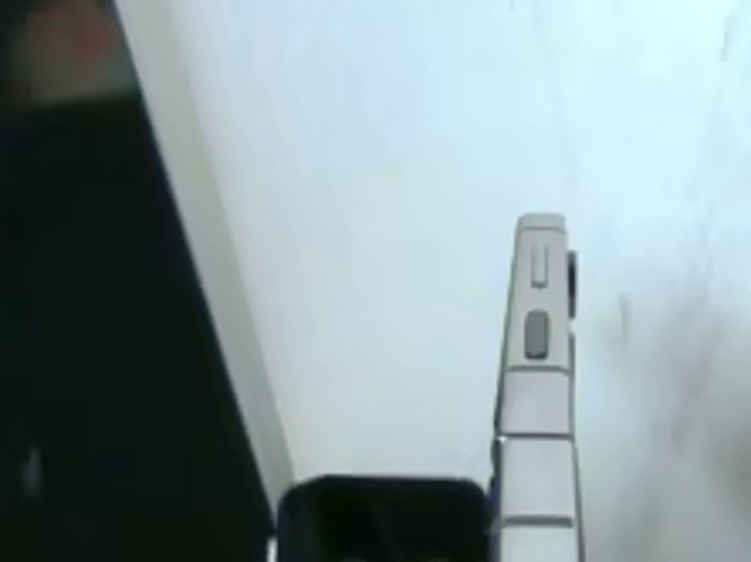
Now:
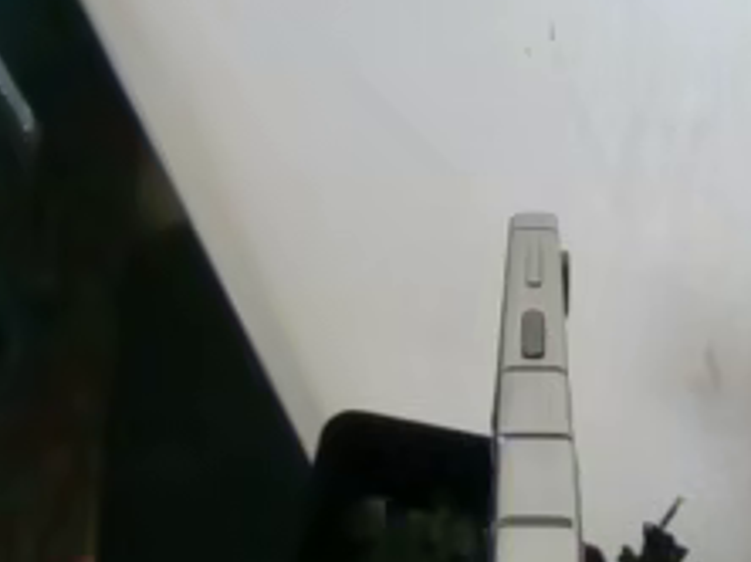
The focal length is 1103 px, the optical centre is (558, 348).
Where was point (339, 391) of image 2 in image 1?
[274, 300]
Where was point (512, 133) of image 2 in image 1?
[481, 80]
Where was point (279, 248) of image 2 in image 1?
[239, 159]
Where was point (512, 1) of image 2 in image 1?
out of view
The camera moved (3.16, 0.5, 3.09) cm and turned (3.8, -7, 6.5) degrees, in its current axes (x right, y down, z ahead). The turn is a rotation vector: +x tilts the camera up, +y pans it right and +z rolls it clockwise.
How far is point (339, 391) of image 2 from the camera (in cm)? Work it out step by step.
Match in image 1: (274, 300)
Lens distortion: small
Corrected for the turn = (274, 300) rotated by (-3.8, 7, -6.5) degrees = (414, 398)
Shift in x = 414 - 339 = 75 px
Pixels from centre = 414 - 558 = -144 px
Depth = (focal length · move right - pixels from centre · move ahead) / shift = (1103 · 3.16 - (-144) · 3.09) / 75 = (3485.48 - (-444.96)) / 75 = 3930.44 / 75 = 52.4 cm
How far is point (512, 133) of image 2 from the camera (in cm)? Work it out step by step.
Match in image 1: (481, 80)
Lens distortion: small
Corrected for the turn = (481, 80) rotated by (-3.8, 7, -6.5) degrees = (591, 160)
Shift in x = 591 - 512 = 79 px
Pixels from centre = 591 - 558 = 33 px
Depth = (focal length · move right - pixels from centre · move ahead) / shift = (1103 · 3.16 - 33 · 3.09) / 79 = (3485.48 - 101.97) / 79 = 3383.51 / 79 = 42.8 cm
